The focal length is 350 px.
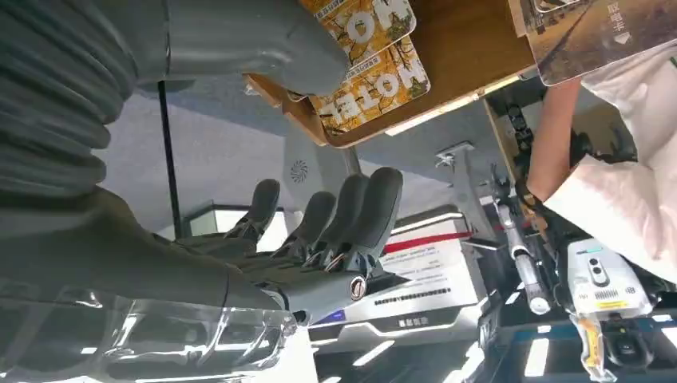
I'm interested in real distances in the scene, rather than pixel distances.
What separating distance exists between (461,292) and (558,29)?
6437 mm

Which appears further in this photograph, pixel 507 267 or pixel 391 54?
pixel 507 267

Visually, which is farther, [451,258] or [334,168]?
[451,258]

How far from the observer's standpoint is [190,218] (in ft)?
10.49

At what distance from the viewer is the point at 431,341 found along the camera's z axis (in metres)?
6.02

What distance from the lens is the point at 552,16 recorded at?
127 millimetres

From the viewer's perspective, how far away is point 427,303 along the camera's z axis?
6.08 m

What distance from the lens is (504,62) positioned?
0.14m

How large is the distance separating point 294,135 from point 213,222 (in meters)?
2.01

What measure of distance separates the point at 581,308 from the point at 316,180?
139.2 cm

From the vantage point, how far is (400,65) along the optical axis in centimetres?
14.8

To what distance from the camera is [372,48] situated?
0.12 metres

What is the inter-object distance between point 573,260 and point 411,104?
73.12 inches

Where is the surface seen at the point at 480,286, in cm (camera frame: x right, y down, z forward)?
(248.0, 163.1, 604.3)

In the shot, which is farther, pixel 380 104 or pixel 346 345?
pixel 346 345

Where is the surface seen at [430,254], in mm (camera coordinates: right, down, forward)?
(1623, 1063, 6112)

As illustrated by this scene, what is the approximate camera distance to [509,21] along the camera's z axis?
0.14 meters
